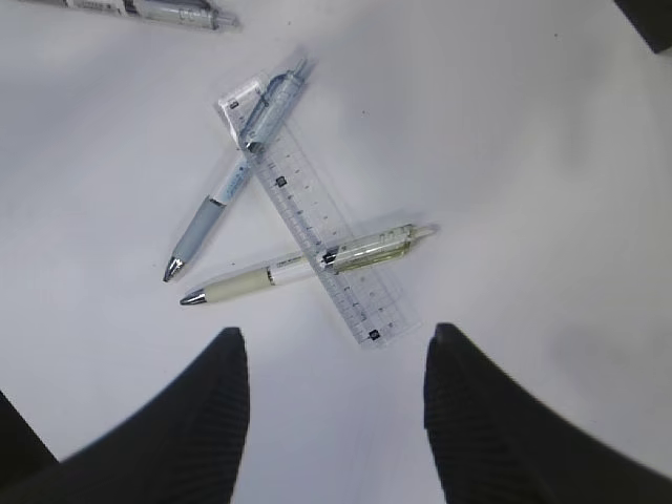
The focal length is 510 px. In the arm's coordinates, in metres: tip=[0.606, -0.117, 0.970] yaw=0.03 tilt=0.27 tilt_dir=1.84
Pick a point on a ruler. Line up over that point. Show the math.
Ruler: at (370, 307)
Going straight down, the gripper lands at: (347, 226)
Error right in the picture ≈ 0.014 m
Error up in the picture ≈ -0.046 m
Picture right, in the arm's axes = (cos(yaw), sin(yaw)) = (cos(0.03), sin(0.03)) = (1.000, 0.030)
Picture up, in the arm's axes = (-sin(yaw), cos(yaw)) = (-0.030, 1.000)
Move = error right × picture right + error up × picture up = 0.014 × (1.000, 0.030) + (-0.046) × (-0.030, 1.000) = (0.015, -0.046) m
Target = tip + move = (0.606, -0.117) + (0.015, -0.046) = (0.621, -0.163) m
Length of the move = √(0.015² + (-0.046)²) = 0.048 m
Lined up already (within 0.02 m)? 0.048 ≥ 0.02, so no
